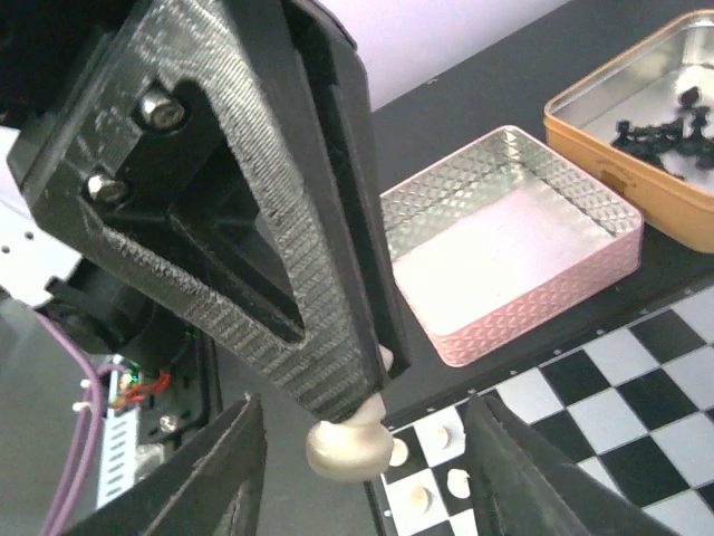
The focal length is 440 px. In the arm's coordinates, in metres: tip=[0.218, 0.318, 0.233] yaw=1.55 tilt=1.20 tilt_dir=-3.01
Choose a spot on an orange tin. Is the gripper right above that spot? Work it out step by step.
Orange tin: at (602, 156)
Where the gripper would land: (365, 421)
Gap right in the image ≈ 0.142 m
Gap up in the image ≈ 0.266 m
Image right, in the arm's axes = (cos(yaw), sin(yaw)) = (cos(1.55), sin(1.55)) = (0.021, 1.000)
Image up, in the arm's axes = (-sin(yaw), cos(yaw)) = (-1.000, 0.021)
Move = gap right × image right + gap up × image up = 0.142 × (0.021, 1.000) + 0.266 × (-1.000, 0.021) = (-0.263, 0.148) m
New position = tip + move = (0.218, 0.318) + (-0.263, 0.148) = (-0.045, 0.466) m
Length of the move = √((-0.263)² + 0.148²) = 0.302 m
Lined up (within 0.02 m)? 0.302 ≥ 0.02, so no
